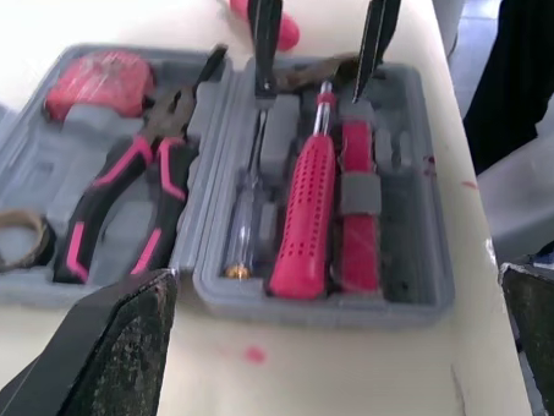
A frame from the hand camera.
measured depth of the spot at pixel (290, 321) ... 215 millimeters
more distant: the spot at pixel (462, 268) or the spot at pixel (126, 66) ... the spot at pixel (126, 66)
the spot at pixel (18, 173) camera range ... 272 millimeters
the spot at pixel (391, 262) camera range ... 236 millimeters
